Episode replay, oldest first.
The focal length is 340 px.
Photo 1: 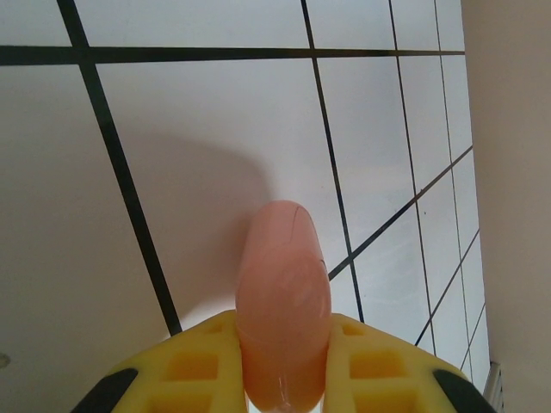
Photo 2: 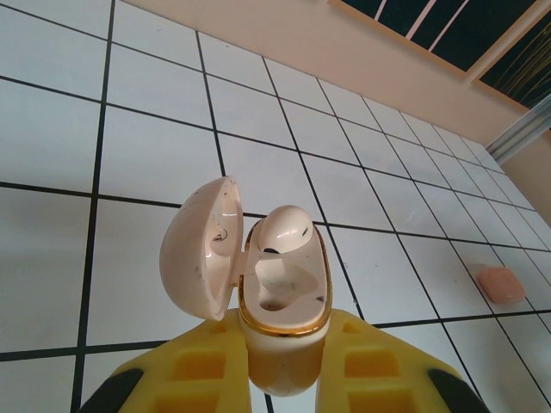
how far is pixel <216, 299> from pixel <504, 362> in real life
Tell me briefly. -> Roughly 0.372 metres.
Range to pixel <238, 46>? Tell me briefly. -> Approximately 0.473 metres.
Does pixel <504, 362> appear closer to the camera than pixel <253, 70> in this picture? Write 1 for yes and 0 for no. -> 1
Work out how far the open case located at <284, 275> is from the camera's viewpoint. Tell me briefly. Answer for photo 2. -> Roughly 0.085 metres.
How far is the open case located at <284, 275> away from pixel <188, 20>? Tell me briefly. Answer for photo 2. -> My estimate is 0.448 metres.
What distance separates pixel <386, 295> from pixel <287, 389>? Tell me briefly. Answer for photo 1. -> roughly 0.152 metres
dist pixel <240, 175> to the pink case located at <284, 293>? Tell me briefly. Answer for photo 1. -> Roughly 0.060 metres.
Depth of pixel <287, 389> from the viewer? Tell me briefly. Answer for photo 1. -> About 0.072 metres from the camera.
